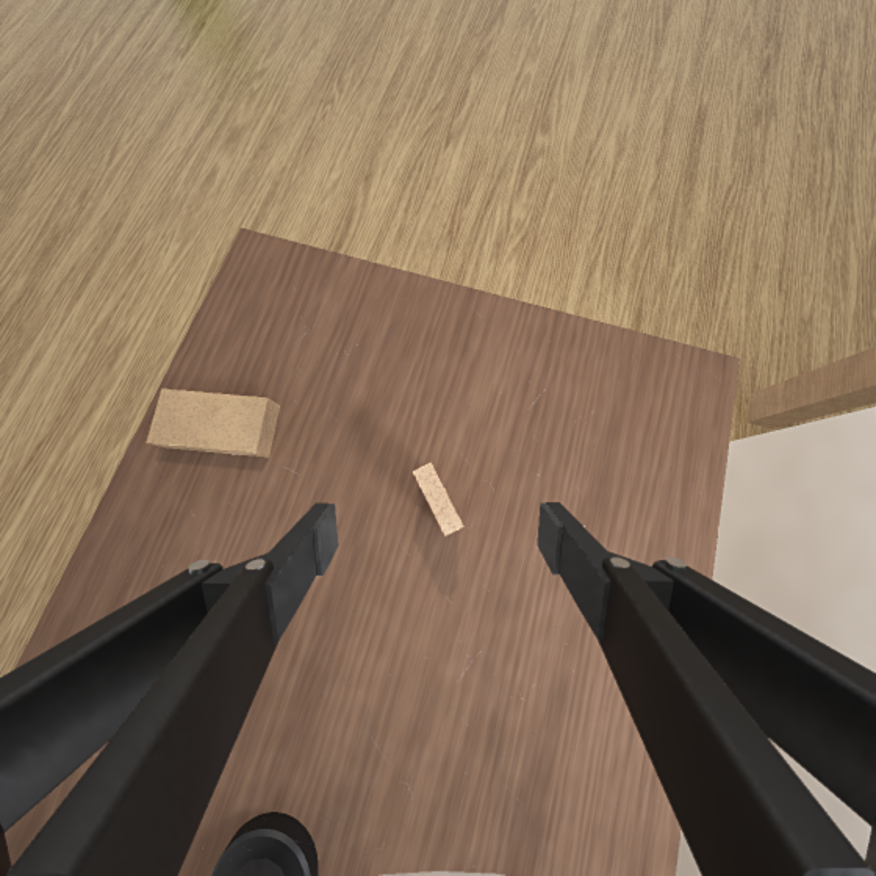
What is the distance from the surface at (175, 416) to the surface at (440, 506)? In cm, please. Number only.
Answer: 31.6
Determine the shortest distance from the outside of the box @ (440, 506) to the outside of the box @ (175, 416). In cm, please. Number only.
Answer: 17.7
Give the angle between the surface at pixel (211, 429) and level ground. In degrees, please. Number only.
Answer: 0
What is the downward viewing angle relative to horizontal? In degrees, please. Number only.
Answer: 78
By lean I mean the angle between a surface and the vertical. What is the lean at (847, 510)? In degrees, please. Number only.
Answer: 0
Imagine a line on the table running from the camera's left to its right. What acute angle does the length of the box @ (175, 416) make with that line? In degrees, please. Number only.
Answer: 5
